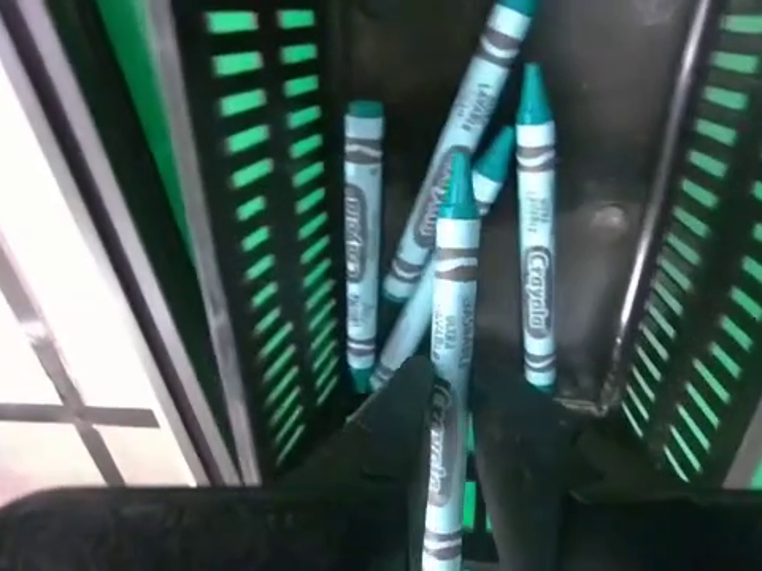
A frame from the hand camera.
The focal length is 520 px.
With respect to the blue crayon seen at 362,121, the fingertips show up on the right side of the frame.
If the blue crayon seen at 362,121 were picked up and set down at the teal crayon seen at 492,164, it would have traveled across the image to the right.
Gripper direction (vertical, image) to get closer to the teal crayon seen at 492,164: up.
